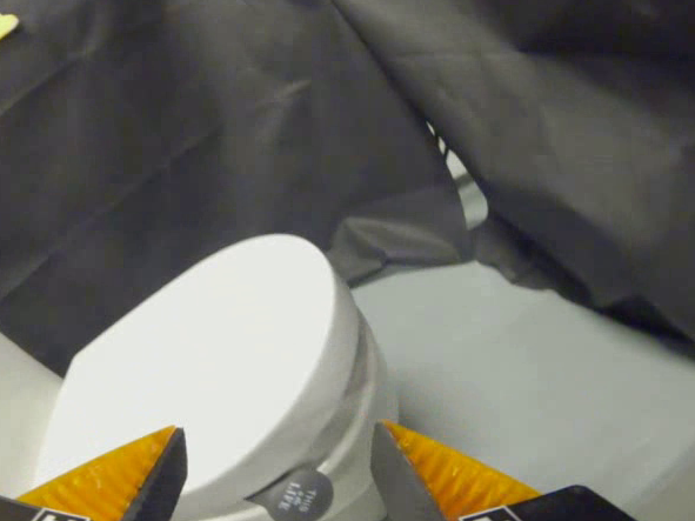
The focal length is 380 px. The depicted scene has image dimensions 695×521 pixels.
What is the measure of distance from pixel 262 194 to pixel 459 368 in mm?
682

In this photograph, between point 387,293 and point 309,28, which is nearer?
point 309,28

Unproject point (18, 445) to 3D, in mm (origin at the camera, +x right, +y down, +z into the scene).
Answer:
(-421, 278, 291)

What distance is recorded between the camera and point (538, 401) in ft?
1.95

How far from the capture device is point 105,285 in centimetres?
90.0

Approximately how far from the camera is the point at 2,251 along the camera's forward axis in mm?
691

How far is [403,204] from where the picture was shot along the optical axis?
1.06 meters

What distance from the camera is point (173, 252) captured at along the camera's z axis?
955mm

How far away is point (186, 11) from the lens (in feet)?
2.13

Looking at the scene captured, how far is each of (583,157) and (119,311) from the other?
1195 mm

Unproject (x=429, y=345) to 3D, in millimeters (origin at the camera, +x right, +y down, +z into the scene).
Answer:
(196, 220, 847)

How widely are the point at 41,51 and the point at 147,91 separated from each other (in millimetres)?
321

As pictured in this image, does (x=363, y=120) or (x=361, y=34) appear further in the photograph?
(x=363, y=120)

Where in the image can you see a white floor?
(556, 383)

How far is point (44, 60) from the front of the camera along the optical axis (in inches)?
20.97

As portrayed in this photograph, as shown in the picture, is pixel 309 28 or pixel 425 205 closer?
pixel 309 28

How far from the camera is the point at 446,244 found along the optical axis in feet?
3.56

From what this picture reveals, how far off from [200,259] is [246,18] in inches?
29.96

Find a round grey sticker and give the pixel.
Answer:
[300,498]
